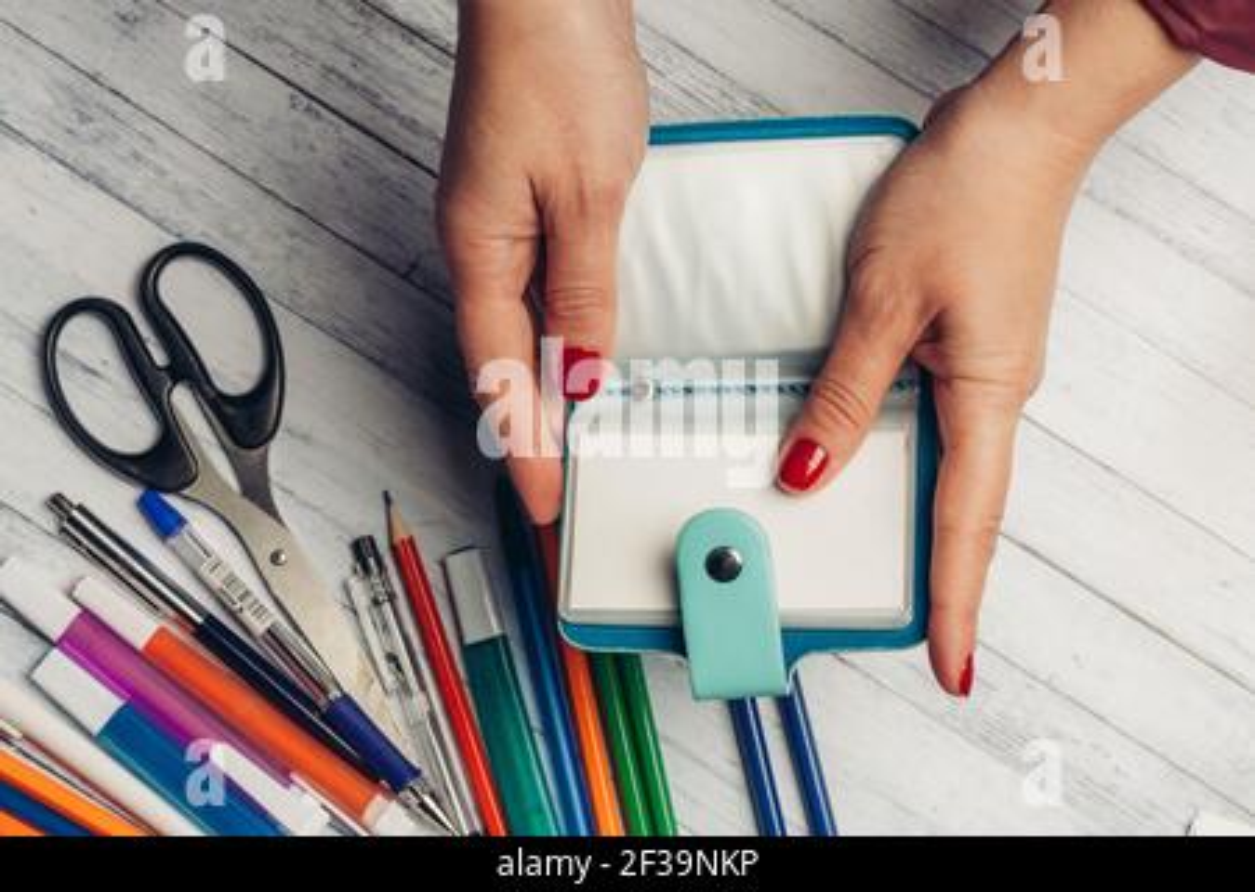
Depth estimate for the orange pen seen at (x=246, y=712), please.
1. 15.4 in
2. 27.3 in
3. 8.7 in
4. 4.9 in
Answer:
2. 27.3 in
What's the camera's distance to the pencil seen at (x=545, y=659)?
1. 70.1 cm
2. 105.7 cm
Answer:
1. 70.1 cm
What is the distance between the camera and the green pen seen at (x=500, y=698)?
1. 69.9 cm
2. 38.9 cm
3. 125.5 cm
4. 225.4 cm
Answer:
1. 69.9 cm
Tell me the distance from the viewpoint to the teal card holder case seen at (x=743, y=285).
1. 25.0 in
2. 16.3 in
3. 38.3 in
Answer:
1. 25.0 in
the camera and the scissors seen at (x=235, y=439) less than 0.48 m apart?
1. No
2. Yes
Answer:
1. No
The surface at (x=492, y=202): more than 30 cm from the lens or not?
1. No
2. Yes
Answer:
2. Yes
